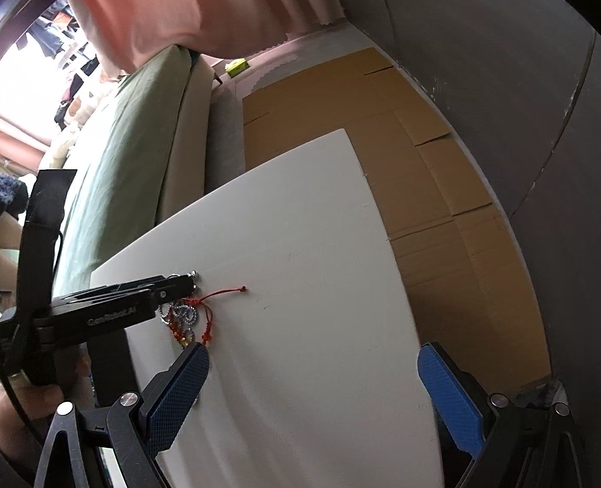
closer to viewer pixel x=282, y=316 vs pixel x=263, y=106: pixel x=282, y=316
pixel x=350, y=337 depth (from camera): 0.153 meters
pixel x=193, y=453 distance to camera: 0.165 meters
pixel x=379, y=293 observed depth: 0.154 meters
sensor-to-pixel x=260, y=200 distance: 0.222 meters
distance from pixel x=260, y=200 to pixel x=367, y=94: 0.823 meters
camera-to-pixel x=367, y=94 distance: 0.813 meters
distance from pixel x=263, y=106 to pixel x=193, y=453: 1.158 meters
